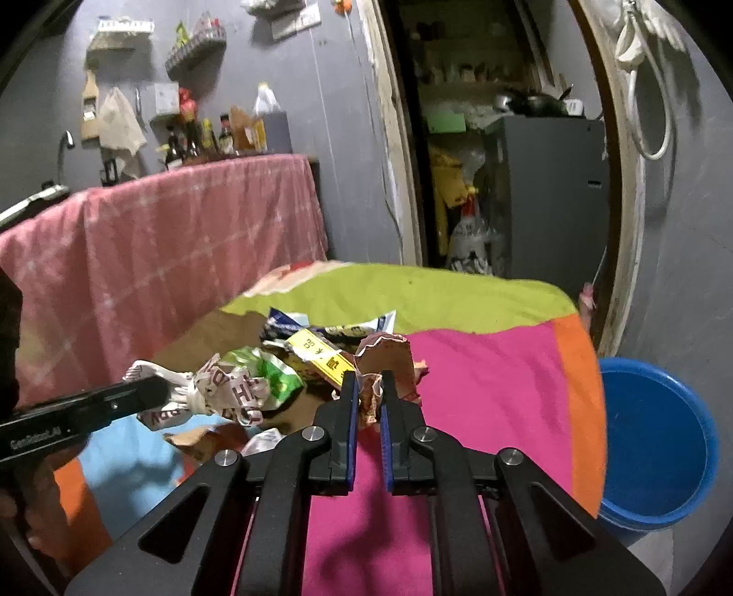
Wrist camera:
depth of the spot at pixel <425, 131>: 60.2 inches
the spot at pixel <293, 310> to the spot at pixel <157, 368> dist: 9.1 inches
camera-to-spot at pixel <434, 233> distance: 57.5 inches
distance camera to the spot at pixel <489, 214>: 53.7 inches
closer to viewer the spot at pixel <370, 411> vs the spot at pixel <200, 394>: the spot at pixel <370, 411>
measured depth of the spot at pixel <157, 368>: 5.4 inches
the spot at pixel <293, 310> depth: 14.3 inches
range the spot at pixel <425, 131> to the spot at pixel <200, 394>: 74.1 inches
